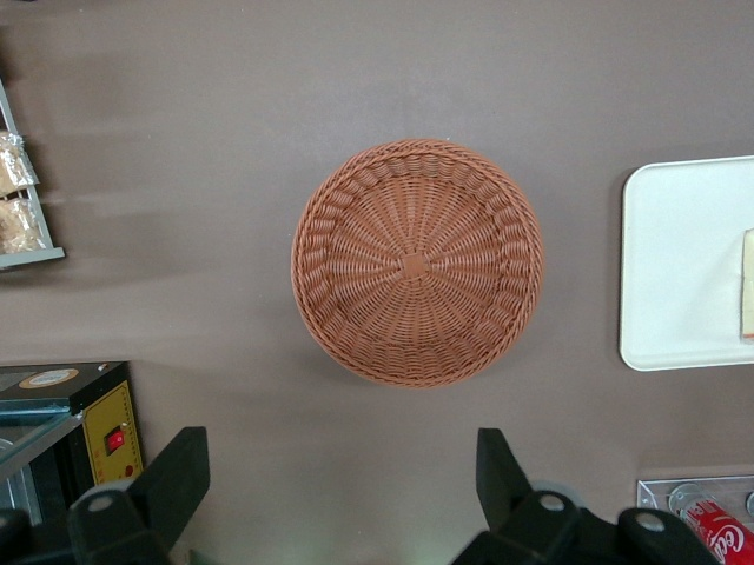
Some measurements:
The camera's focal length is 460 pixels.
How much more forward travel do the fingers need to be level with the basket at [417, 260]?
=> 41.7 centimeters.
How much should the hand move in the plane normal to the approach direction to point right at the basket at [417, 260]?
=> 6.1 centimeters right, 1.9 centimeters up.
